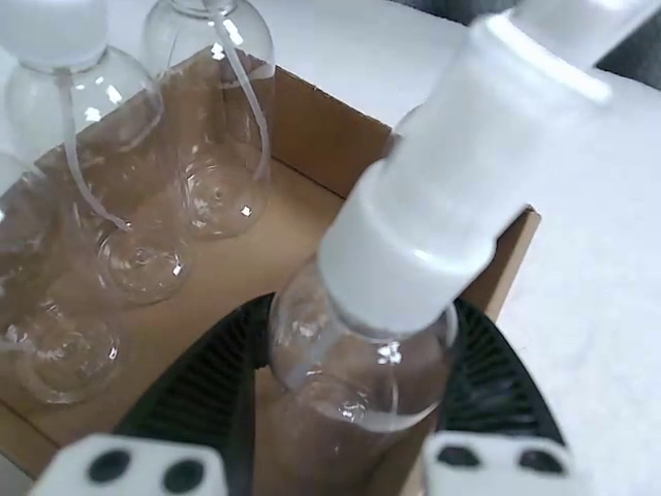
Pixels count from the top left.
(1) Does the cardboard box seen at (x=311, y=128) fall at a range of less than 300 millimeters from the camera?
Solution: Yes.
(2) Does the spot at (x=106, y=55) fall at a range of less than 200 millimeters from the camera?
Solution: Yes.
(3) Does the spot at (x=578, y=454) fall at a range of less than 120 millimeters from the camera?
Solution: No.
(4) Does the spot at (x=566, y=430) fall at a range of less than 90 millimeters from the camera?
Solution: No.
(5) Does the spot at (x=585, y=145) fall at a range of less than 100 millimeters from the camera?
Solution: No.
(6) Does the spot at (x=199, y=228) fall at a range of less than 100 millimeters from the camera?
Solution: No.
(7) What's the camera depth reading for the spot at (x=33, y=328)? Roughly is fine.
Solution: Roughly 168 millimeters from the viewpoint.
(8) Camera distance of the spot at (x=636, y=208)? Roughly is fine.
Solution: About 271 millimeters.
